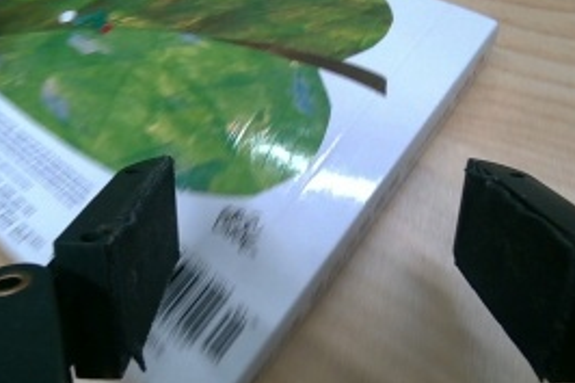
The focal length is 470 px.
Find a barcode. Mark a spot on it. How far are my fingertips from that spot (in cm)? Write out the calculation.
Where the fingertips would meet: at (315, 202), depth ~ 11.2 cm
Barcode: at (199, 321), depth ~ 9.1 cm
Forward = object depth - fingertip depth = 9.1 - 11.2 = -2.1 cm
Right of the fingertips ~ -2.4 cm
Down from the fingertips ~ 2.2 cm
Total distance = sqrt(forward**2 + right**2 + down**2) = sqrt((-2.1)**2 + (-2.4)**2 + 2.2**2) = 3.9 cm
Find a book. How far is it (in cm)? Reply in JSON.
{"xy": [193, 44], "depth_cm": 13.9}
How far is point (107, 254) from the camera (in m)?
0.064
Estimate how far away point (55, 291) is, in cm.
6.4
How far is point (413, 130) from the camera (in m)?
0.104
